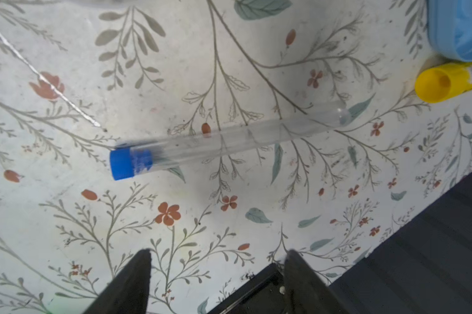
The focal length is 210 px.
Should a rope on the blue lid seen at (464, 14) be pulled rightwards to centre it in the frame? No
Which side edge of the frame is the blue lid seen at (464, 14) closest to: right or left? Right
